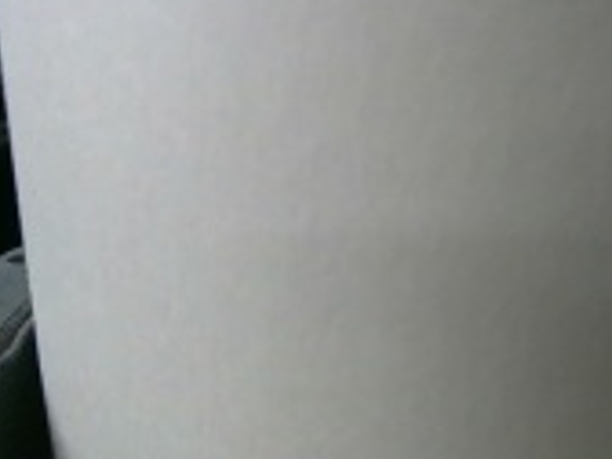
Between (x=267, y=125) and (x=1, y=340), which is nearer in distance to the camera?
(x=267, y=125)

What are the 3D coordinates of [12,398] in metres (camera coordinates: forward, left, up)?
(0.074, 0.027, -0.015)

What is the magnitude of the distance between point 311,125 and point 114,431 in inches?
1.23

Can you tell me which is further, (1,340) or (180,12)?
(1,340)

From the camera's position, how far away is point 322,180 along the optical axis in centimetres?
5.3

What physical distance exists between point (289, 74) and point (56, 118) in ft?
0.068

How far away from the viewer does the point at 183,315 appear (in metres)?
0.059

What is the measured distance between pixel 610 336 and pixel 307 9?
30mm

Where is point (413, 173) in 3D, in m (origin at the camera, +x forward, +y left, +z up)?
(0.051, -0.007, 0.004)

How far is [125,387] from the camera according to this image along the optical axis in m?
0.063

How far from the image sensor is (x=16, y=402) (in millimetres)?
74

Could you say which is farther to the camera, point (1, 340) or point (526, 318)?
point (1, 340)

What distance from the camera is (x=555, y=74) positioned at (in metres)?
0.050

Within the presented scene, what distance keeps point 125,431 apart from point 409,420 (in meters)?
0.024

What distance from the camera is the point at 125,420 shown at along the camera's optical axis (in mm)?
64

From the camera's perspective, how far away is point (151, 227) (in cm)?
5.8

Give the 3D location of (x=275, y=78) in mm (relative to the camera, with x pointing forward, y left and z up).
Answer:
(52, 2, 10)

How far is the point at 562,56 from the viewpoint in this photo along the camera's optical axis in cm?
4.9

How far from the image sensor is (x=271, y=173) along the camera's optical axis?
53mm
